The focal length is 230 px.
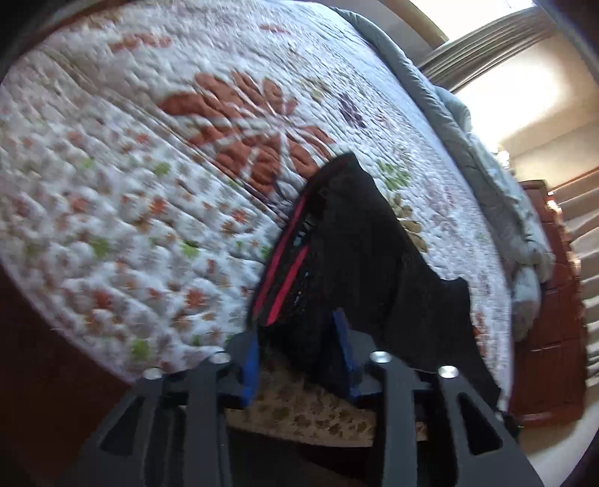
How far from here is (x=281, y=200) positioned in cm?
18.5

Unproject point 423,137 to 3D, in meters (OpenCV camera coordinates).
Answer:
(0.409, -0.385, 0.606)

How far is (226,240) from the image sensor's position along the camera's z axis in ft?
0.489

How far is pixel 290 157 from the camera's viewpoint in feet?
0.656

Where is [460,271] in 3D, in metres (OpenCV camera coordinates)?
(0.337, 0.034, 0.393)

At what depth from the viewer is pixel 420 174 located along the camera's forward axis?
1.339 feet

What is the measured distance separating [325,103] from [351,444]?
16.21 inches

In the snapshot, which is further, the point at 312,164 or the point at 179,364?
the point at 312,164

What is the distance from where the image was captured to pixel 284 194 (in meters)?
0.188

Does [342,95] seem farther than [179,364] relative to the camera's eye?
Yes

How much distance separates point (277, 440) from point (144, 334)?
0.122 metres

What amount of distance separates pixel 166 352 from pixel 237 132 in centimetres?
17.8

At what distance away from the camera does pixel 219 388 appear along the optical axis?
62 mm

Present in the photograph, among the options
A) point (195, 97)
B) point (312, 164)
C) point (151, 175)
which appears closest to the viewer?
point (151, 175)

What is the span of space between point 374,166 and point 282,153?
0.165 metres

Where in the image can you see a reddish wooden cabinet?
(553,299)

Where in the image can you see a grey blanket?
(486, 157)

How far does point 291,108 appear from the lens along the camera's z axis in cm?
22.3

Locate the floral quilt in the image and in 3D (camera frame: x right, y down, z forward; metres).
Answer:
(149, 187), at (-0.099, -0.045, 0.124)

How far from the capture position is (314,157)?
217 mm
